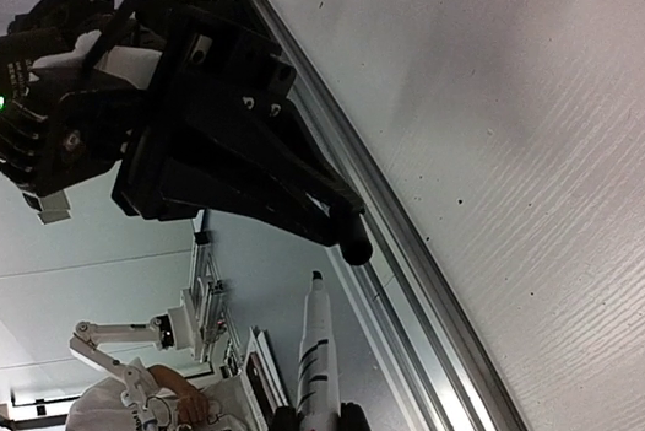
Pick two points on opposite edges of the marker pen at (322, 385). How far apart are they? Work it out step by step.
Actual size ≈ 1.0 cm
Edges: (298, 385), (339, 385)
Size in the image = 339 - 298 = 41 px
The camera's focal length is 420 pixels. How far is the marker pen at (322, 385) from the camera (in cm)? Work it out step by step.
Depth = focal length · actual size / size in the image = 420 · 1.0 / 41 = 10.2 cm
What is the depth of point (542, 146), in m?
0.190
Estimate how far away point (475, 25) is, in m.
0.215
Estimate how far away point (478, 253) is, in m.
0.239
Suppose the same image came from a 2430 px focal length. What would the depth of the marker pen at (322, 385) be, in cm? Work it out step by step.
Depth = focal length · actual size / size in the image = 2430 · 1.0 / 41 = 59.3 cm
